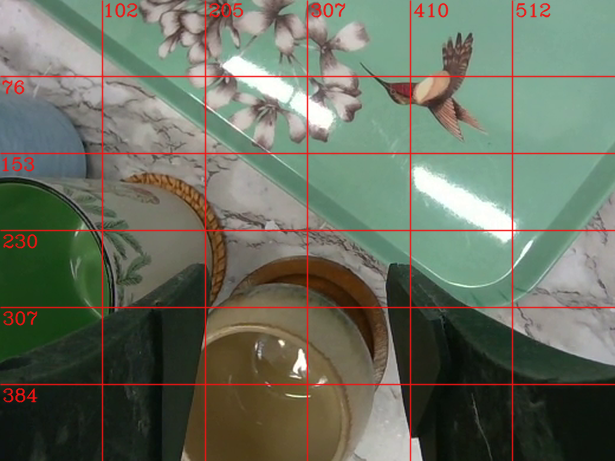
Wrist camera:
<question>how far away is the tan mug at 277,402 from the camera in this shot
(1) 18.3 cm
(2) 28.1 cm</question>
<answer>(2)</answer>
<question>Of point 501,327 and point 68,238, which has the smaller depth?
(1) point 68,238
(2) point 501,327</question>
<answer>(2)</answer>
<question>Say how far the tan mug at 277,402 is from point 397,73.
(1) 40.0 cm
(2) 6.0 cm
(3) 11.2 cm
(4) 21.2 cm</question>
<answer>(4)</answer>
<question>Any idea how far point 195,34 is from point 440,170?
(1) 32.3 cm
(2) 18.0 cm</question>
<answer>(2)</answer>
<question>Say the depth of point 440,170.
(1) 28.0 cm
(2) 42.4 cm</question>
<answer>(1)</answer>
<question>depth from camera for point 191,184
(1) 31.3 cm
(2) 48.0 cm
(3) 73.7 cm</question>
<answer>(1)</answer>
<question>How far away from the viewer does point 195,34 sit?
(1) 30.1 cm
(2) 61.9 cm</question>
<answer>(1)</answer>
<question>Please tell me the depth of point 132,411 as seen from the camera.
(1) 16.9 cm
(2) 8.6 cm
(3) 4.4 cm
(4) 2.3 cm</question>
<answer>(2)</answer>
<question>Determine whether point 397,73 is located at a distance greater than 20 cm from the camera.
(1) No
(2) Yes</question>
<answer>(2)</answer>
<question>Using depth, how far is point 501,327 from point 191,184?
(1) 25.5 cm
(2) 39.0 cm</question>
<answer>(1)</answer>
